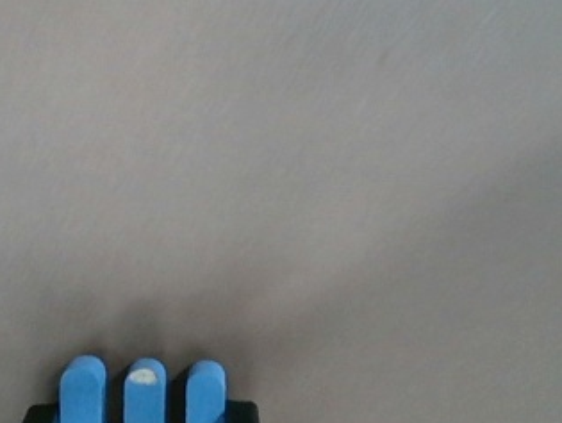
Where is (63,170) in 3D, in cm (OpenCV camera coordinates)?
(-5.0, -0.9, 15.3)

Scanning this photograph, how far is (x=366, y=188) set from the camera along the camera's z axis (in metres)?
0.16

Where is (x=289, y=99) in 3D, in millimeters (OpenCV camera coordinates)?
(2, -25, 156)

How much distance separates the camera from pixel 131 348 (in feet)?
0.52

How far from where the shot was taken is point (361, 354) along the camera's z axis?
164 mm

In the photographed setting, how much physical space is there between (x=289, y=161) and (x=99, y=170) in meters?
0.04

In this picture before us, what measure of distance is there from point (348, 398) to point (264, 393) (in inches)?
0.76

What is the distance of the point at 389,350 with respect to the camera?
6.46 inches

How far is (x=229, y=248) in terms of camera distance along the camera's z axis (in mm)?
158

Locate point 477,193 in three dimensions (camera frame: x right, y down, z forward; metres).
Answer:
(0.043, -0.004, 0.162)

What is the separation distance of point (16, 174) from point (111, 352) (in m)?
0.05

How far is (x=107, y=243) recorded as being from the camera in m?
0.15

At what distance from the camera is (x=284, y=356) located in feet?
0.53

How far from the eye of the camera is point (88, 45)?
150 millimetres

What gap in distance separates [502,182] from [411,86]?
0.03 m

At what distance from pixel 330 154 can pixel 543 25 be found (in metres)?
0.05

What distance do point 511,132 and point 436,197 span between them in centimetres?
2.2

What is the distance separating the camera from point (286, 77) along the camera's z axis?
0.509 ft
